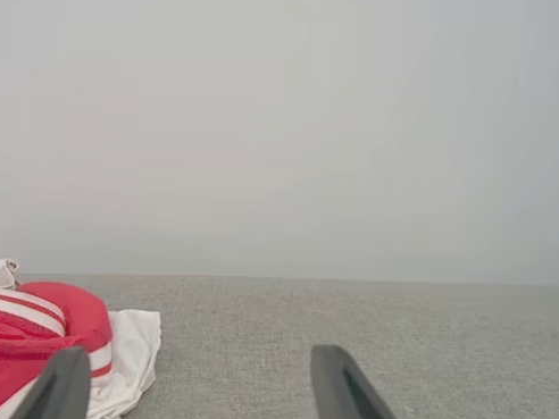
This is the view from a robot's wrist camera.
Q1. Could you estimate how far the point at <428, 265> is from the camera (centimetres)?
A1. 66.1 cm.

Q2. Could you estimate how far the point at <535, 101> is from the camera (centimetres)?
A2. 60.8 cm.

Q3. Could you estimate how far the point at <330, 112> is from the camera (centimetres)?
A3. 59.0 cm.

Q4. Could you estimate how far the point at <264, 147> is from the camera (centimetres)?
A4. 59.5 cm.

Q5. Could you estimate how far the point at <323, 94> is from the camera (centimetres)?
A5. 58.3 cm.

